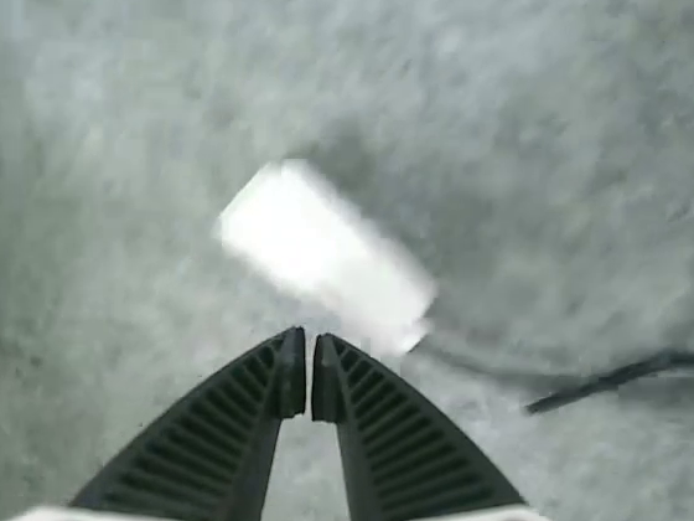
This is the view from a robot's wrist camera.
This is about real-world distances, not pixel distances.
1. Tell me how far it is between point x=212, y=186 and point x=55, y=520. Answer in a sentence.
The distance is about 9.3 centimeters.
2. Say whether point x=562, y=21 is located less than 30 centimeters from the camera that shot this. Yes or no?
yes
3. Camera-wise, point x=342, y=153 or point x=55, y=520, which is closer? Tell me briefly.
Closer: point x=55, y=520
4. Is distance camera to point x=640, y=393 smaller than 7 centimeters? Yes or no?
no
5. what is distance of point x=14, y=66 to the camera
Tell me briefly.
Approximately 14.1 centimeters.
